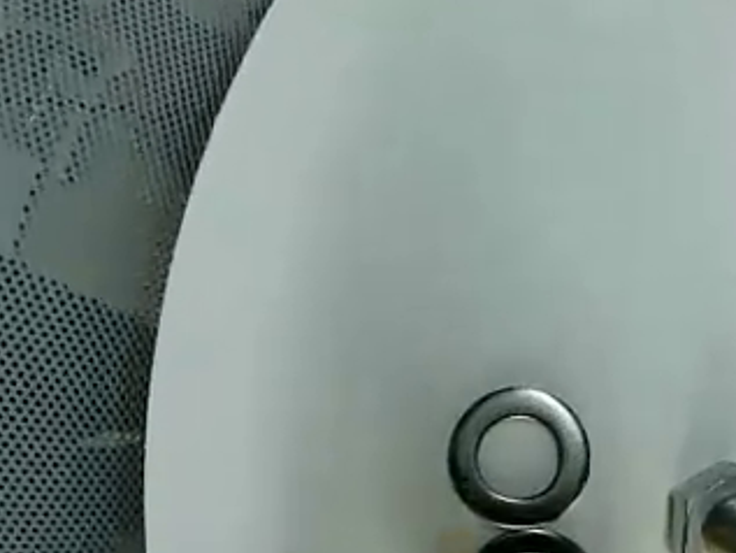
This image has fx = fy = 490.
Measured from the camera, the spot at (210, 470) is 14.0 cm away.
The spot at (340, 168) is at a depth of 15.6 cm.
The depth of the spot at (481, 98) is 15.0 cm.
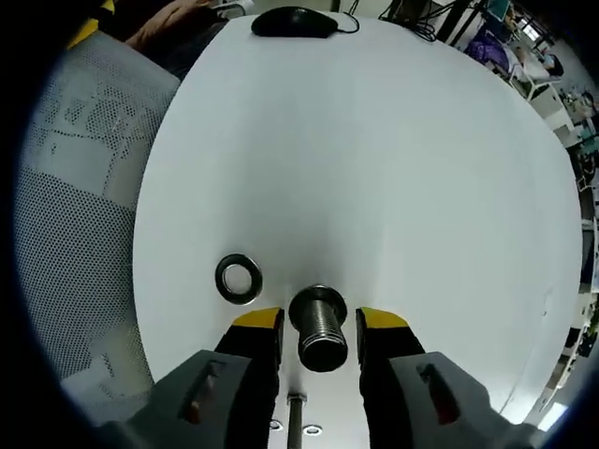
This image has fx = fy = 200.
Measured from the camera, the spot at (314, 285) is 13.1 cm away.
The spot at (330, 294) is at a depth of 12.3 cm.
The depth of the spot at (211, 326) is 12.5 cm.
